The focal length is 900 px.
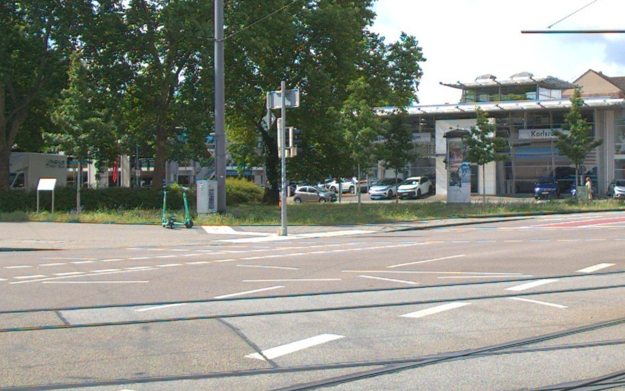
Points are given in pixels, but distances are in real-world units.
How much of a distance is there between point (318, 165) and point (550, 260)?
40.2 meters

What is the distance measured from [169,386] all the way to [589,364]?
132 inches

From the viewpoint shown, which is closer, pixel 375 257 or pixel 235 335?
pixel 235 335

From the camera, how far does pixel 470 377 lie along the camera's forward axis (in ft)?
22.4

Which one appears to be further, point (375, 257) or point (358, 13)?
point (358, 13)

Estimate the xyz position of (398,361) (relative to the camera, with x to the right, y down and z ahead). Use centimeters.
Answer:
(73, 134, 765)

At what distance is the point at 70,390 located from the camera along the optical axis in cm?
684

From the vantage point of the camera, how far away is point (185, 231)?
29147 mm

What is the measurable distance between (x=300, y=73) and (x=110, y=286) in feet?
121

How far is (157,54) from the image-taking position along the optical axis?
167ft

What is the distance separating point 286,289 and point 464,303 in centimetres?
293

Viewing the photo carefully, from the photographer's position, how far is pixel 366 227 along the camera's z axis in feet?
102

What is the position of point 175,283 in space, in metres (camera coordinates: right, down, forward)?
(-2.07, 1.27, 13.87)

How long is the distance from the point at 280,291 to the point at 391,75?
134 ft

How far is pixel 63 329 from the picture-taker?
9811mm

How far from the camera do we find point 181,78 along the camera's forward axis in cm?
4847

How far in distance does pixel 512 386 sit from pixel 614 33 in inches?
895

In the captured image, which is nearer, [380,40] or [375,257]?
[375,257]

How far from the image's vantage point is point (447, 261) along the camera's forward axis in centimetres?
1656

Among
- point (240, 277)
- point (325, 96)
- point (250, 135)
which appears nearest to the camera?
point (240, 277)

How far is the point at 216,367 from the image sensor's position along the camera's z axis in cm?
751

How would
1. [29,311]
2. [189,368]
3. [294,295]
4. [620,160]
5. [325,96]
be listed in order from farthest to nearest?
[620,160]
[325,96]
[294,295]
[29,311]
[189,368]

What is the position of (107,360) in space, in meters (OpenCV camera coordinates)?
(-1.76, 1.35, 7.93)
